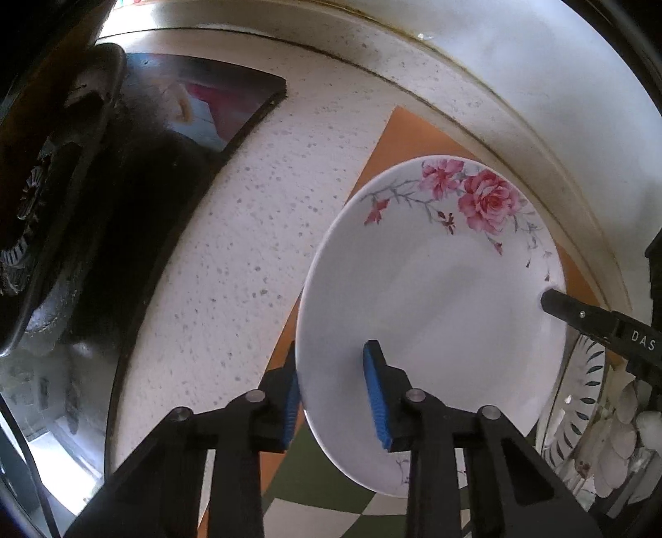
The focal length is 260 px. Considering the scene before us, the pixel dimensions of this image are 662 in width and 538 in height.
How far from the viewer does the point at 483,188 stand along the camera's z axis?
0.124m

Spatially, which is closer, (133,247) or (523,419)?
(133,247)

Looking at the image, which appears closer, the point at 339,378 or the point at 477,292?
the point at 339,378

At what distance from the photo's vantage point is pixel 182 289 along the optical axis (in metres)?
0.113

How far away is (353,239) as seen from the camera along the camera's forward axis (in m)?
0.111

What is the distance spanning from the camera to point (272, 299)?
0.401 feet

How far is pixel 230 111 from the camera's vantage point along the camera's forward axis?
12.2 centimetres

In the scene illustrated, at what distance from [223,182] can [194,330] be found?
80 millimetres

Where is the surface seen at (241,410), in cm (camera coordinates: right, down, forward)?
(-2.7, 4.0, 6.6)

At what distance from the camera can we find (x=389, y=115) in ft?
0.480

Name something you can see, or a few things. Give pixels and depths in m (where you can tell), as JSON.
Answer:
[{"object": "white floral plate", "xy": [430, 315], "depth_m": 0.143}, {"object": "blue-striped dish", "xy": [579, 397]}]

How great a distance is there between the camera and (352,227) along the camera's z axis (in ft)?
0.354

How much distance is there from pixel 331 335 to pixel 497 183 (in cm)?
13.0

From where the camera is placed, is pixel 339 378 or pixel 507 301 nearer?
pixel 339 378

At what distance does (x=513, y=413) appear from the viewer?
0.429 feet

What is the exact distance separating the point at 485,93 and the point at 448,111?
55mm

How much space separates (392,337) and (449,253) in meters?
0.063

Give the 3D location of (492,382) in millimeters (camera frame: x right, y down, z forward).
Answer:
(117, 74, 145)
